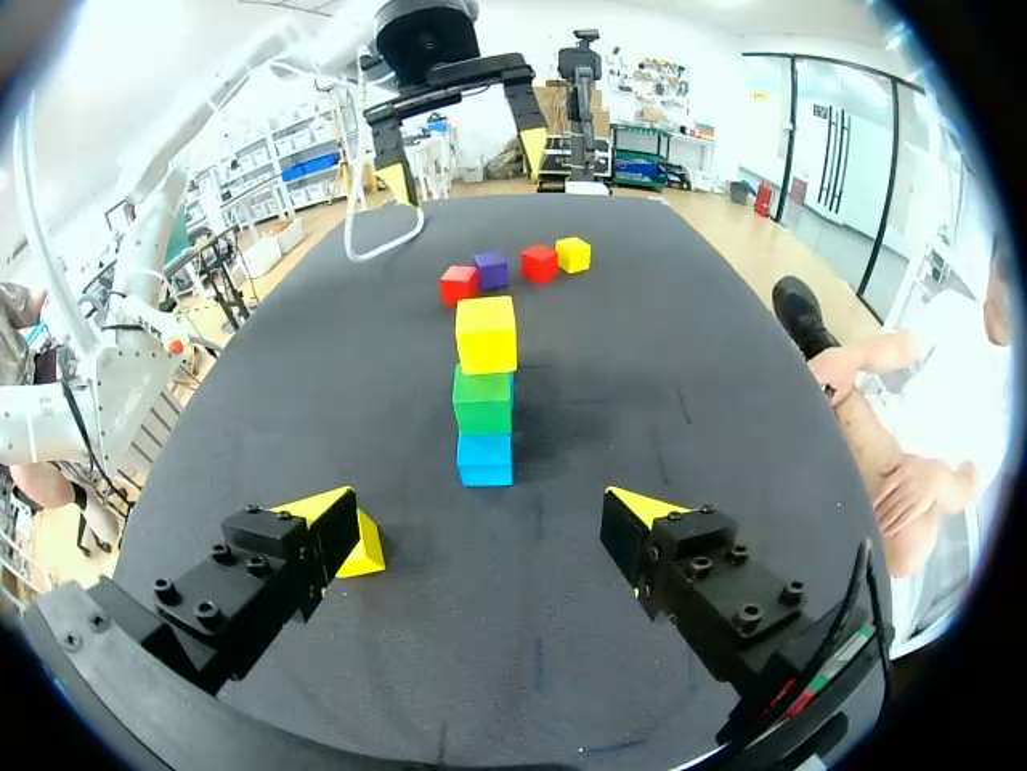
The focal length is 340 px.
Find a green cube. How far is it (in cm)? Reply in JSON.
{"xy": [483, 397], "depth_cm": 17.5}
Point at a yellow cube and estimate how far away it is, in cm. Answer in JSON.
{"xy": [487, 325], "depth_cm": 16.8}
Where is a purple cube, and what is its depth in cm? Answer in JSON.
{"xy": [493, 277], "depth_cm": 34.8}
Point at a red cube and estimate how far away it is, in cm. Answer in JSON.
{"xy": [458, 285], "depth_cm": 32.3}
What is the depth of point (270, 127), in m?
2.787
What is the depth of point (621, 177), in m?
3.090
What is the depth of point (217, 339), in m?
1.793
